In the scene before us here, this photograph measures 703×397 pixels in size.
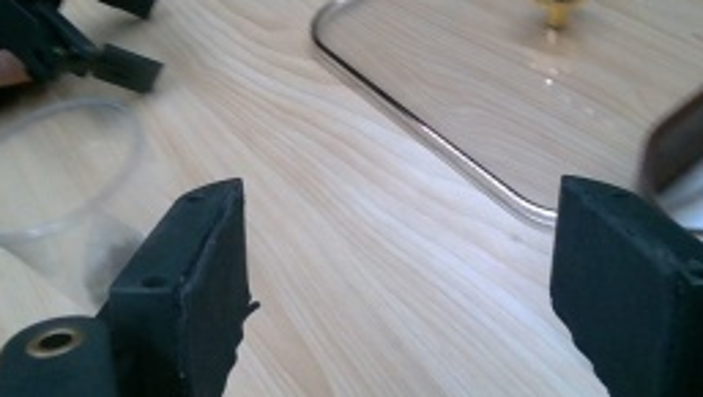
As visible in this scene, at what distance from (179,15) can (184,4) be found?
0.014 meters

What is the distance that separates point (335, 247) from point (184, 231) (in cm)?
20.9

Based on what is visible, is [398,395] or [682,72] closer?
[398,395]

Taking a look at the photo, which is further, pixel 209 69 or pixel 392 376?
pixel 209 69

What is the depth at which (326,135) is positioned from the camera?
340 millimetres

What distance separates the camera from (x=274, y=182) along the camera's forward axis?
1.059 ft

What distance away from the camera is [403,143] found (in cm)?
32.7

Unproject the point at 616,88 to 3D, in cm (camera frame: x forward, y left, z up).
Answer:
(32.8, -14.8, 6.1)

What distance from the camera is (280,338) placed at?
0.263 m

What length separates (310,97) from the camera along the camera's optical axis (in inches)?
14.33

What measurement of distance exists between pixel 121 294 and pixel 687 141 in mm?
234

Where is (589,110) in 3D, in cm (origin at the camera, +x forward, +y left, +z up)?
(32.1, -12.9, 4.8)

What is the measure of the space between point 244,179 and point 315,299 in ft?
0.296

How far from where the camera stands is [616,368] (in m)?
0.083

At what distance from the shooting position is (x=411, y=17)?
400mm

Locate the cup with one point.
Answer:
(50, 184)

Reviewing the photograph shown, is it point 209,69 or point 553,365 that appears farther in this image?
point 209,69

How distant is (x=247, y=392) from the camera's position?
9.83 inches
